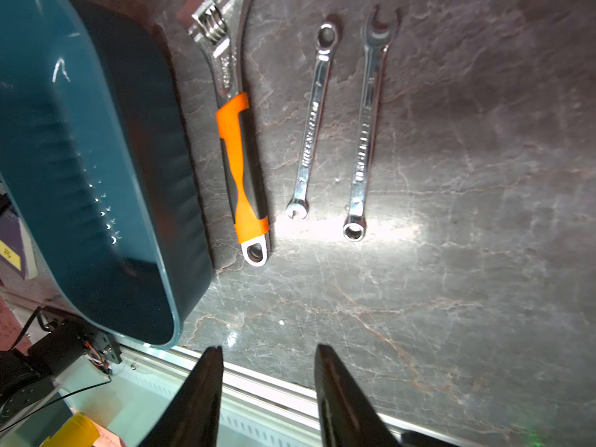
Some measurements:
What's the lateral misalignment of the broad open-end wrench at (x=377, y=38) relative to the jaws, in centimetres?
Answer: Close to 5.6 cm right.
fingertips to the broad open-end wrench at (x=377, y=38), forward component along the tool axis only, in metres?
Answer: Approximately 0.090 m.
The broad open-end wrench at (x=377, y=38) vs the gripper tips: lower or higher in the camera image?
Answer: The broad open-end wrench at (x=377, y=38) is higher in the camera image.
